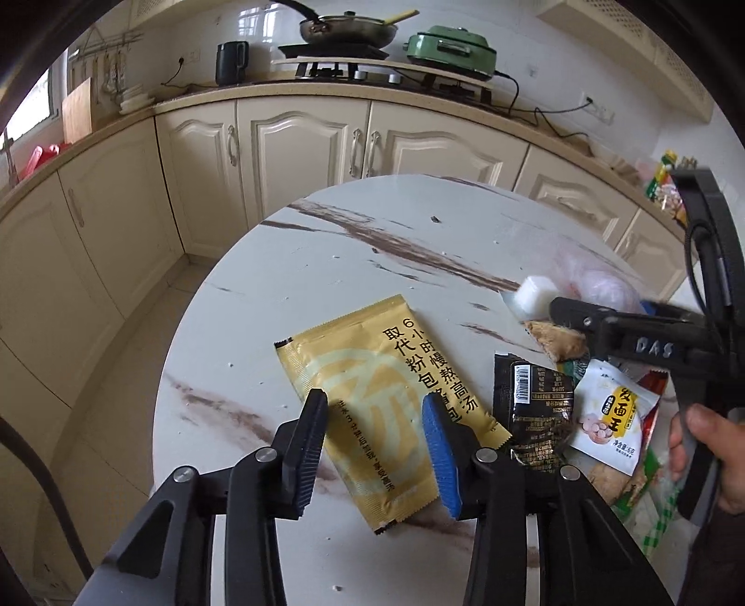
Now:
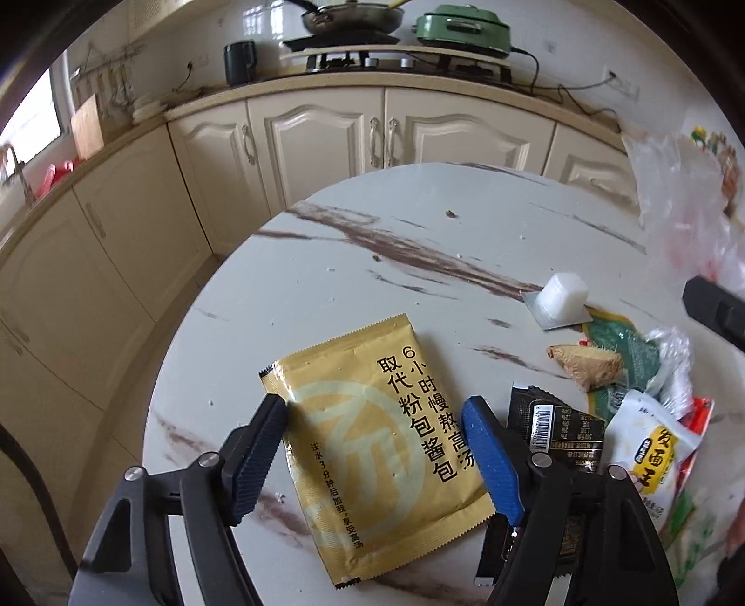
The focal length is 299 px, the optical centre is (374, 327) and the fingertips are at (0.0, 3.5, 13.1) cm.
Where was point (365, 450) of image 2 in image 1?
[384, 402]
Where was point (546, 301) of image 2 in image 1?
[522, 299]
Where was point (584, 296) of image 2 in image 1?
[553, 294]
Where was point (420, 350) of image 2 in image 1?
[417, 321]
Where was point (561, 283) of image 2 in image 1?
[535, 284]
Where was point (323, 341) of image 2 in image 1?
[333, 318]
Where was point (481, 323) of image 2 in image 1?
[465, 306]
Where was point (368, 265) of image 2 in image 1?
[368, 255]
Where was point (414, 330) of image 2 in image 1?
[409, 307]
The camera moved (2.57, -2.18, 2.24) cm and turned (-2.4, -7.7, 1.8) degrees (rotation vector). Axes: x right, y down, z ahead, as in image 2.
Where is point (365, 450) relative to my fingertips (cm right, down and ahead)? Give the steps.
In image 1: (384, 402)
Lens distortion: too large to triangulate
Depth ~ 11.0 cm
Right of the camera ~ -0.3 cm
Down from the camera ~ 4.8 cm
Offset = (right, down, depth) - fingertips = (-0.3, 4.8, 11.0) - (0.0, 3.5, 13.1) = (-0.3, 1.3, -2.1) cm
Between the fingers? yes
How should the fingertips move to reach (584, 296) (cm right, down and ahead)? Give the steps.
In image 1: (553, 294)
Lens distortion: too large to triangulate
Depth ~ 15.2 cm
Right of the camera ~ 13.1 cm
Down from the camera ~ -2.0 cm
Offset = (right, down, depth) - fingertips = (13.1, -2.0, 15.2) - (0.0, 3.5, 13.1) = (13.1, -5.5, 2.1) cm
Between the fingers? no
